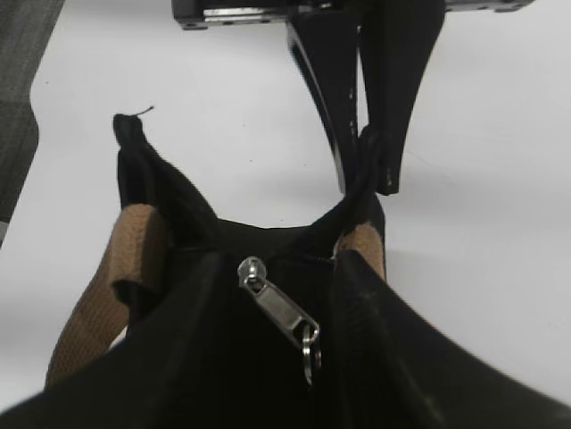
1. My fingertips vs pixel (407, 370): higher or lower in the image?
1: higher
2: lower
1: higher
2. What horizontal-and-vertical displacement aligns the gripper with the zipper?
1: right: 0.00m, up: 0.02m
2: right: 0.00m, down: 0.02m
2: right: 0.00m, down: 0.02m
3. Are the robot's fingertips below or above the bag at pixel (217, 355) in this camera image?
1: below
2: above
2: above
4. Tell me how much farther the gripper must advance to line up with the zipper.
0.01m.
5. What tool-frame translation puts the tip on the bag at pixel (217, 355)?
Left: 0.02m, down: 0.00m, back: 0.02m.
